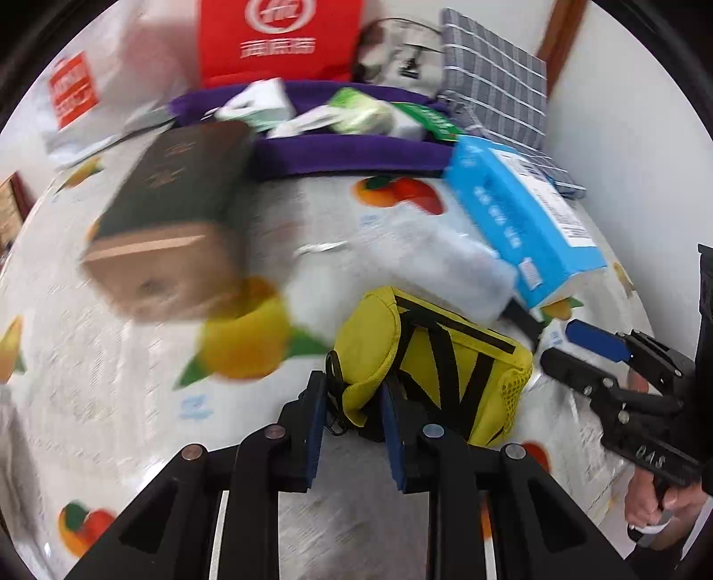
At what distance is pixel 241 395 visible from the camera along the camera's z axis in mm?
122

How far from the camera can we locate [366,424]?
4.60 inches

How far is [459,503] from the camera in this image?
0.157ft

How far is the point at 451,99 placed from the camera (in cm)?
27.9

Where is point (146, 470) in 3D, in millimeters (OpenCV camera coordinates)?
(-103, 81, 91)

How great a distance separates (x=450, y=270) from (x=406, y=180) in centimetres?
10.6

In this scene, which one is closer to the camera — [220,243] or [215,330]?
[220,243]

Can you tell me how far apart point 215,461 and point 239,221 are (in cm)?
10.8

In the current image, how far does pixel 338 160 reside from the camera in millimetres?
201

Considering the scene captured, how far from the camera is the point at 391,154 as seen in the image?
207 mm

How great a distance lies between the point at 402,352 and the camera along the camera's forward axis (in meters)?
0.13

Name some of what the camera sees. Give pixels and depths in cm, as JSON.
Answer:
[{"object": "yellow pouch", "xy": [428, 357], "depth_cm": 12.9}, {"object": "fruit-print tablecloth", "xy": [134, 379], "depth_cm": 11.2}]

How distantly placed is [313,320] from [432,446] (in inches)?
3.84

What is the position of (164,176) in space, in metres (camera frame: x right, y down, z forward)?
(-0.095, -0.067, 0.103)

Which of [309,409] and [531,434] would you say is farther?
[531,434]

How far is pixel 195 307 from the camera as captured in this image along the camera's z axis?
0.412 ft

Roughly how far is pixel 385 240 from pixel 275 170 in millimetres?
105
